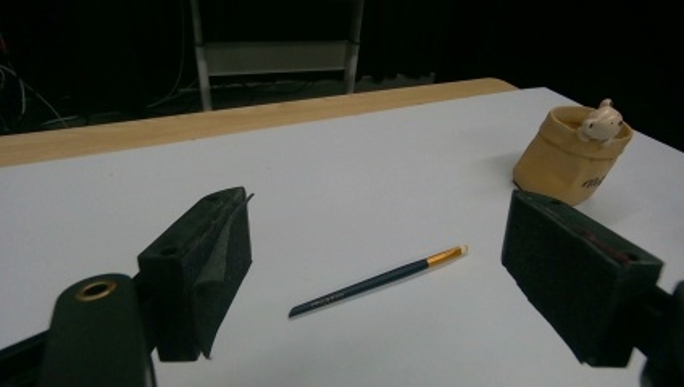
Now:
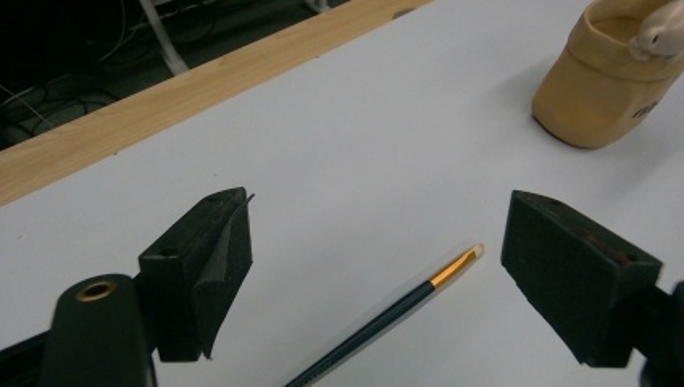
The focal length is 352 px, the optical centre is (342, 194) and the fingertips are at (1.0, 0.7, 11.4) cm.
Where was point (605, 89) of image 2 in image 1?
[562, 160]
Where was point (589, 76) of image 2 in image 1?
[551, 150]
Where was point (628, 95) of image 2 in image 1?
[577, 167]
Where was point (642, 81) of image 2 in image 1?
[587, 157]
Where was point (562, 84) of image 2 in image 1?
[534, 156]
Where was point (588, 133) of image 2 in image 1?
[551, 193]
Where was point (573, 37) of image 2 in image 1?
[543, 125]
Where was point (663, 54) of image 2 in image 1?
[599, 138]
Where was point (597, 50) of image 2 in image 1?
[557, 133]
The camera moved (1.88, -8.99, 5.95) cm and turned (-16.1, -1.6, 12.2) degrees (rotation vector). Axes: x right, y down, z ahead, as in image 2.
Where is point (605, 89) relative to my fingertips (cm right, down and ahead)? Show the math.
Same point in image 1: (562, 160)
Lens distortion: small
Without the rotation = (562, 160) rotated by (16.1, 1.6, -12.2) degrees = (572, -1)
Shift in y = -1 - 89 = -90 px
Pixels from centre = -1 - 194 = -195 px
Depth = (focal length · move down - pixels from centre · move ahead) / shift = (352 · (-8.99) - (-195) · 5.95) / (-90) = (-3164.48 - (-1160.25)) / (-90) = -2004.23 / (-90) = 22.3 cm
Right of the camera ≈ 16.9 cm
Down from the camera ≈ -6.7 cm
From the fingertips = (right, down, depth) - fingertips = (16.9, -6.7, 22.3) - (1.0, 0.7, 11.4) = (15.9, -7.4, 10.9) cm
Between the fingers? no
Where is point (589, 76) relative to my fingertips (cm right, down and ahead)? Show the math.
Same point in image 1: (551, 150)
Lens distortion: small
Without the rotation = (551, 150) rotated by (16.1, 1.6, -12.2) degrees = (559, -10)
Shift in y = -10 - 76 = -86 px
Pixels from centre = -10 - 194 = -204 px
Depth = (focal length · move down - pixels from centre · move ahead) / shift = (352 · (-8.99) - (-204) · 5.95) / (-86) = (-3164.48 - (-1213.8)) / (-86) = -1950.68 / (-86) = 22.7 cm
Right of the camera ≈ 16.2 cm
Down from the camera ≈ -7.7 cm
From the fingertips = (right, down, depth) - fingertips = (16.2, -7.7, 22.7) - (1.0, 0.7, 11.4) = (15.2, -8.4, 11.3) cm
Between the fingers? no
